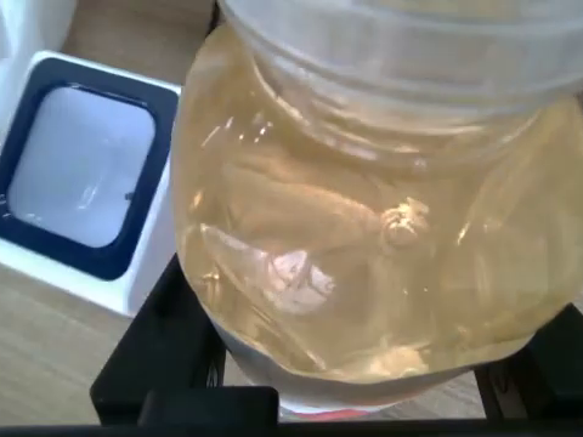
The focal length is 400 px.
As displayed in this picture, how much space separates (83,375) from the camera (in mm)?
199

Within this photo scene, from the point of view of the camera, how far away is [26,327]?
21.0 centimetres

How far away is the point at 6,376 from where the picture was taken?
20.4cm

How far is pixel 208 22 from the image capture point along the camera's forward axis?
25.0 cm

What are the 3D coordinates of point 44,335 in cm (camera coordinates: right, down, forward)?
(-12.8, 6.1, 20.8)

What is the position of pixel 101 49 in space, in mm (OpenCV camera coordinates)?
(-122, -109, 256)

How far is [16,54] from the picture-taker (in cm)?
22.9

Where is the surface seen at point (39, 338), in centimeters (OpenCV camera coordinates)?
(-13.1, 6.2, 20.8)

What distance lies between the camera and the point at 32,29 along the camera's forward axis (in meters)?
0.230

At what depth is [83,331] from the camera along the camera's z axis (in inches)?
8.10

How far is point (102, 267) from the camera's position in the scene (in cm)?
17.4

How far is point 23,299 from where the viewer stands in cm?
21.4
